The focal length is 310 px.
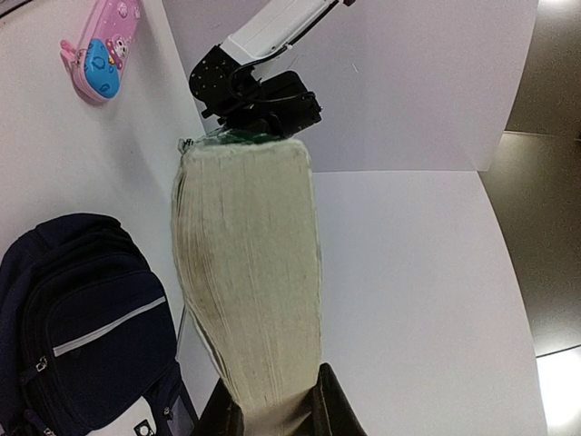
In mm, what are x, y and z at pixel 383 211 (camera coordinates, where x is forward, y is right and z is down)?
(920, 303, -23)

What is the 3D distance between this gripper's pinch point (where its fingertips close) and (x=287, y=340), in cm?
3.6

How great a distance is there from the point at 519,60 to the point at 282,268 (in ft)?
3.23

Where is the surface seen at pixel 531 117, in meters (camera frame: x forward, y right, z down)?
(0.989, 1.049, -0.428)

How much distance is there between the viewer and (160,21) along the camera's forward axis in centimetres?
59.4

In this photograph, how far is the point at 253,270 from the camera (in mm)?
62

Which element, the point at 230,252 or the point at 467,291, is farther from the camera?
the point at 467,291

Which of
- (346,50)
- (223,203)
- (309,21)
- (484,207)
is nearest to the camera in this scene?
(223,203)

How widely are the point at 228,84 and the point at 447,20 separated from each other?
2.098 feet

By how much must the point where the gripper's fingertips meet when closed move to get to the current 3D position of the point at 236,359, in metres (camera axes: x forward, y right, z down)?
(-0.029, -0.013, -0.020)

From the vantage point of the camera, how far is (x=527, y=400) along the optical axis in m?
0.51

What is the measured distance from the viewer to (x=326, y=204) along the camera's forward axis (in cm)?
96.1

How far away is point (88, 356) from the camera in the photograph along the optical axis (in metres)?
0.27

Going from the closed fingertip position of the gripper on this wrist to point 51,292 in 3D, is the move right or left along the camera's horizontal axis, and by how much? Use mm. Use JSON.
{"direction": "left", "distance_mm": 248}

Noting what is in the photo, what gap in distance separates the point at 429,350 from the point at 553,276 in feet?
2.10

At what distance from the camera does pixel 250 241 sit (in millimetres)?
61

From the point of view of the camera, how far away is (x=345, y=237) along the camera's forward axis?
87.8 centimetres

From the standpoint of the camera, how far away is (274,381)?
0.225ft

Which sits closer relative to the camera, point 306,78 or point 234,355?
point 234,355

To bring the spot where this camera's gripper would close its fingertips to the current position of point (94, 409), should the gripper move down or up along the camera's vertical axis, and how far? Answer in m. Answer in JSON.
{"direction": "down", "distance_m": 0.154}

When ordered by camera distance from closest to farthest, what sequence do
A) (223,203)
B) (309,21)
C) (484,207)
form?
1. (223,203)
2. (309,21)
3. (484,207)

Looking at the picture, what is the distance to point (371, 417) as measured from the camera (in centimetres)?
57.3

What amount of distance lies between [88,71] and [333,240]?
2.376 ft

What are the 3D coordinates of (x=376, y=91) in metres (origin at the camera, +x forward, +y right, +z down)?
(0.794, 0.256, -0.353)

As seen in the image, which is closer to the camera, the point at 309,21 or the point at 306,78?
the point at 309,21

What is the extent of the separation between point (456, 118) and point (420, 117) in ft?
0.39

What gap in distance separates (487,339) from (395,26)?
811 millimetres
